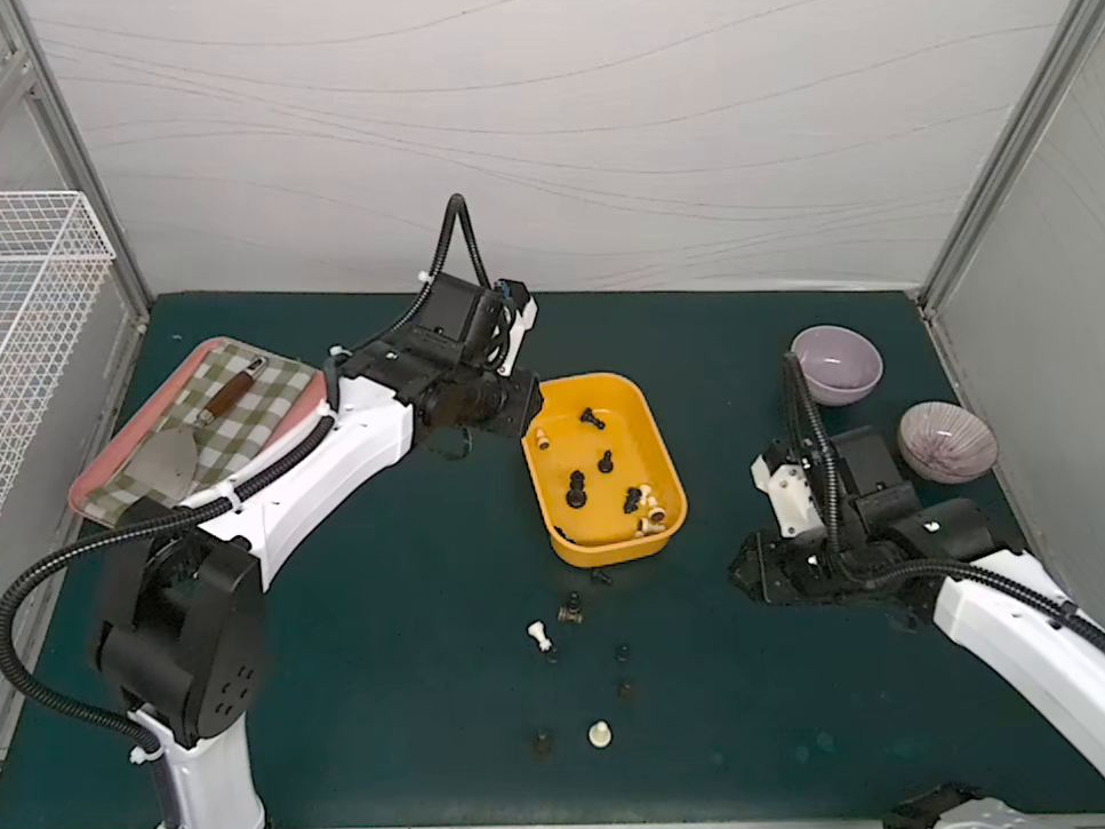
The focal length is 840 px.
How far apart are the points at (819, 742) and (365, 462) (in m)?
0.572
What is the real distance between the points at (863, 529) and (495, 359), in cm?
33.4
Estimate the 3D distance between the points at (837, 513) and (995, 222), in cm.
71.1
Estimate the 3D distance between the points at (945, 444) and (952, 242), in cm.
31.5
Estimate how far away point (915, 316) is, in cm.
123.5
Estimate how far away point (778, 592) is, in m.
0.725
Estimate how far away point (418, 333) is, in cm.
70.2
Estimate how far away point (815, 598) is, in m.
0.719
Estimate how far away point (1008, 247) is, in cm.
110.9
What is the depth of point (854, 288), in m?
1.258
